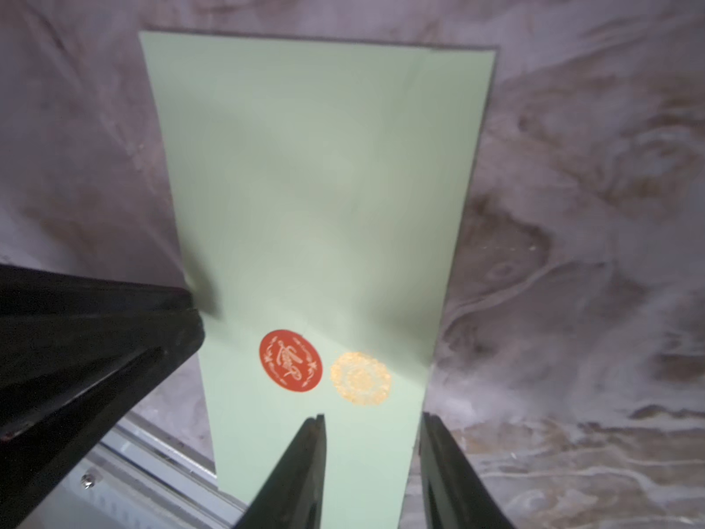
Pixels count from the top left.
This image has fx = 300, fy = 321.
Let me know the depth of point (696,332).
7.8 cm.
What's the depth of point (258,82) in this frame?
9.6 cm.
How far away does point (303,56) sit from the point where this was shot?
8.9 cm.
How do point (258,373) and point (238,30) compare, which is closer to the camera?
Point (238,30).
I want the one farther from the camera, point (553,281) or point (410,500).
Point (410,500).
